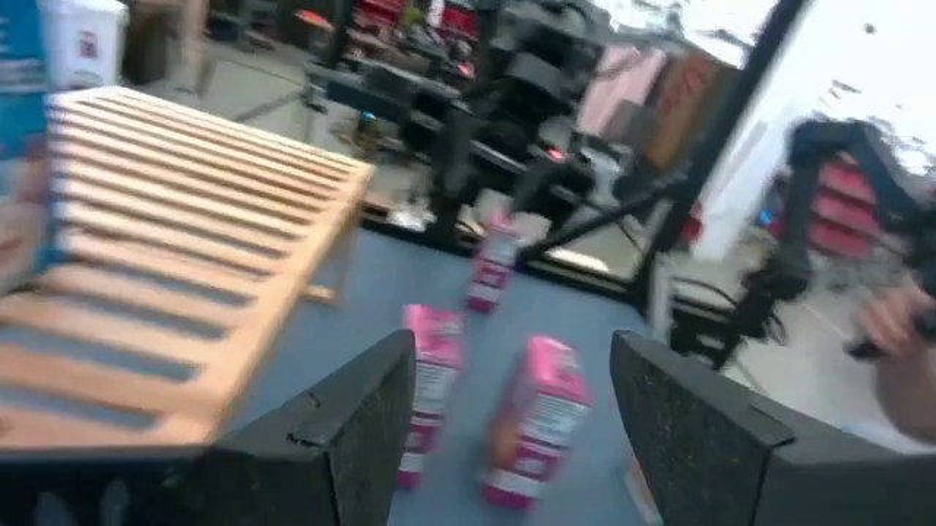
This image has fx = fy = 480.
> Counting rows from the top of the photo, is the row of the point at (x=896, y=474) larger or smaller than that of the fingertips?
The row number is larger for the point at (x=896, y=474).
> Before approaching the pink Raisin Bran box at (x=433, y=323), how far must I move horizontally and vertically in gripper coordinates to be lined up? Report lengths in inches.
The gripper should go 1.5 in to the left and 4.0 in down.
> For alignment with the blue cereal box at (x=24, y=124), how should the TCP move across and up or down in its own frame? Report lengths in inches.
The sideways and vertical offset from the gripper's axis to the blue cereal box at (x=24, y=124) is 7.0 in to the left and 1.8 in up.
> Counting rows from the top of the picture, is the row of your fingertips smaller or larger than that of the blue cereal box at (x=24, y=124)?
The row number is larger for the fingertips.
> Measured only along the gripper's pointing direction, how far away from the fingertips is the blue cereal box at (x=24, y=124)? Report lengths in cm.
Estimated 8.6 cm.
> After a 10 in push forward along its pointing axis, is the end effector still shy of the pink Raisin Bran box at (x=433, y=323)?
no
